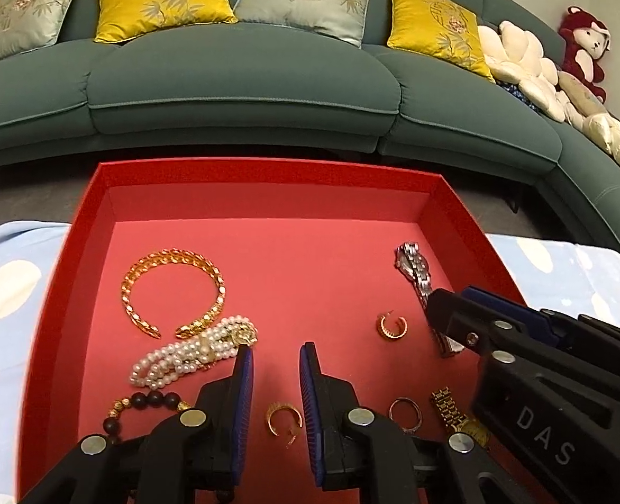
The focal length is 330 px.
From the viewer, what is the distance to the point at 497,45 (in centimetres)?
100.7

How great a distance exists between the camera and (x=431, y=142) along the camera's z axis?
0.766 metres

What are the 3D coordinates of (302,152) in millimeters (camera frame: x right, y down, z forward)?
(-18, -311, 996)

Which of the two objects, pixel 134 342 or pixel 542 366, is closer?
pixel 542 366

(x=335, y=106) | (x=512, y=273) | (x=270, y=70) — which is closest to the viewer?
(x=512, y=273)

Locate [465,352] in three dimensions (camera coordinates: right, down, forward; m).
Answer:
(0.100, 0.062, 0.185)

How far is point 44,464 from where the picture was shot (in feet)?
0.232

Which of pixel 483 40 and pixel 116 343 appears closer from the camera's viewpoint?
pixel 116 343

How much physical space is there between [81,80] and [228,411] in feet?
2.482

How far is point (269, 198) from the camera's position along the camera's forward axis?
215 millimetres

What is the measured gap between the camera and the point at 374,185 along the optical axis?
8.89 inches

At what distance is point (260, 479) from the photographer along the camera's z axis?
0.382 ft

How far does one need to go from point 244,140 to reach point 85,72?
0.412 meters

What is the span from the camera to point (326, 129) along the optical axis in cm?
72.4

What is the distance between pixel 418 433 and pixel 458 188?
3.760ft

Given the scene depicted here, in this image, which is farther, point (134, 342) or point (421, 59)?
point (421, 59)

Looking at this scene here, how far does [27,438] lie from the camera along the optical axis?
0.217 ft

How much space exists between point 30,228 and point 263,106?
53.9cm

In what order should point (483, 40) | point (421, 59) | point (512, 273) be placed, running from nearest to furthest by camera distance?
point (512, 273)
point (421, 59)
point (483, 40)

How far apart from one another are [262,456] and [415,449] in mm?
85

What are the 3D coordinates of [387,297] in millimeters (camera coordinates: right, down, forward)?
(49, 28, 202)

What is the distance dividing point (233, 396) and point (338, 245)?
0.505ft

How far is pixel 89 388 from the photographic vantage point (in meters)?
0.122
